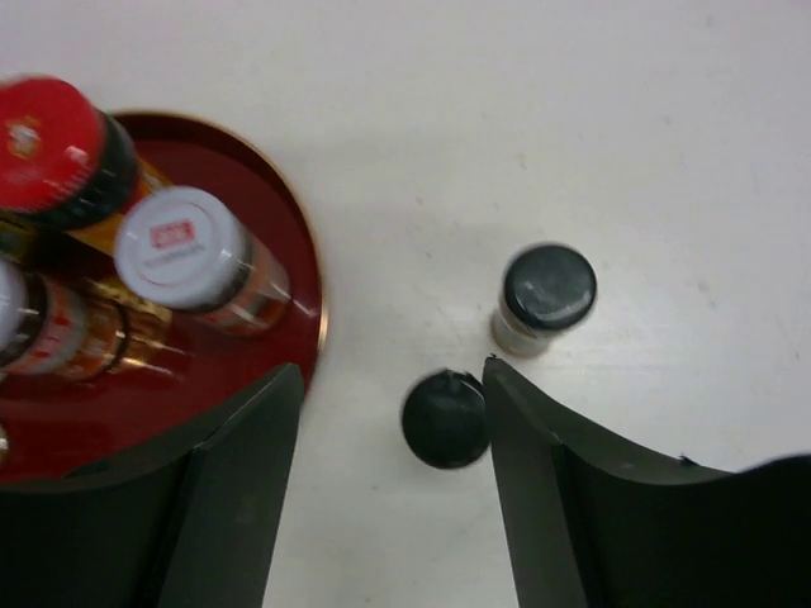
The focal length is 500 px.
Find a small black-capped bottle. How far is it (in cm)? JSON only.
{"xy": [550, 281], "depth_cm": 21.9}
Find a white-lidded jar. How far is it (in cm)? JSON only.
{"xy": [186, 256], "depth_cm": 24.4}
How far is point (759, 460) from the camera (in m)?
0.290
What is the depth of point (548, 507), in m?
0.081
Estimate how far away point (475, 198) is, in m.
0.346
